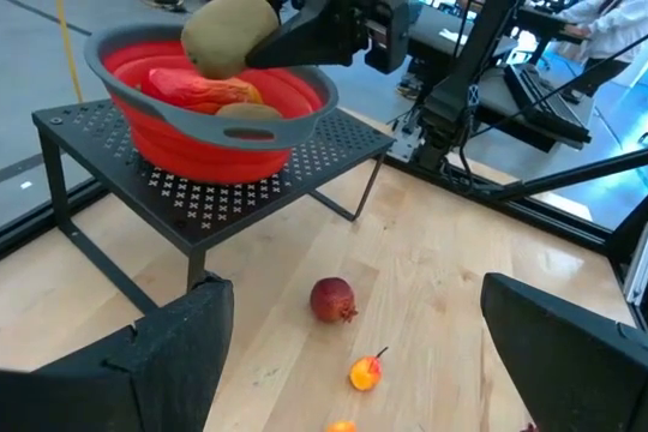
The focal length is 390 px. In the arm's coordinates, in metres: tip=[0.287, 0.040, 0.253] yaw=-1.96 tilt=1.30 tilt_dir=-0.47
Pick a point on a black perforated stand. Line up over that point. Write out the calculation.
Black perforated stand: pixel (196, 211)
Going straight down, the gripper lands: below the image
Offset right in the image ≈ -0.076 m
Offset up in the image ≈ 0.165 m
Image right, in the arm's axes = (cos(yaw), sin(yaw)) = (cos(-1.96), sin(-1.96)) = (-0.379, -0.925)
Image up, in the arm's axes = (-sin(yaw), cos(yaw)) = (0.925, -0.379)
Move = offset right * image right + offset up * image up = -0.076 * (-0.379, -0.925) + 0.165 * (0.925, -0.379) = (0.181, 0.008) m
Goal = tip + move = (0.287, 0.040) + (0.181, 0.008) = (0.468, 0.048) m
Length of the move = sqrt(0.181^2 + 0.008^2) = 0.181 m
Lined up already (within 0.02 m)? 0.181 >= 0.02, so no
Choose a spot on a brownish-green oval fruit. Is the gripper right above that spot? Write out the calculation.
Brownish-green oval fruit: pixel (258, 108)
Going straight down, the gripper lands: below the image
Offset right in the image ≈ -0.051 m
Offset up in the image ≈ 0.256 m
Image right, in the arm's axes = (cos(yaw), sin(yaw)) = (cos(-1.96), sin(-1.96)) = (-0.379, -0.925)
Image up, in the arm's axes = (-sin(yaw), cos(yaw)) = (0.925, -0.379)
Move = offset right * image right + offset up * image up = -0.051 * (-0.379, -0.925) + 0.256 * (0.925, -0.379) = (0.256, -0.050) m
Goal = tip + move = (0.287, 0.040) + (0.256, -0.050) = (0.543, -0.010) m
Length of the move = sqrt(0.256^2 + (-0.050)^2) = 0.261 m
Lined up (within 0.02 m)? 0.261 >= 0.02, so no
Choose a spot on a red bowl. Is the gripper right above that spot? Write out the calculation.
Red bowl: pixel (207, 162)
Going straight down, the gripper lands: below the image
Offset right in the image ≈ -0.075 m
Offset up in the image ≈ 0.179 m
Image right, in the arm's axes = (cos(yaw), sin(yaw)) = (cos(-1.96), sin(-1.96)) = (-0.379, -0.925)
Image up, in the arm's axes = (-sin(yaw), cos(yaw)) = (0.925, -0.379)
Move = offset right * image right + offset up * image up = -0.075 * (-0.379, -0.925) + 0.179 * (0.925, -0.379) = (0.194, 0.002) m
Goal = tip + move = (0.287, 0.040) + (0.194, 0.002) = (0.481, 0.042) m
Length of the move = sqrt(0.194^2 + 0.002^2) = 0.194 m
Lined up (within 0.02 m)? 0.194 >= 0.02, so no
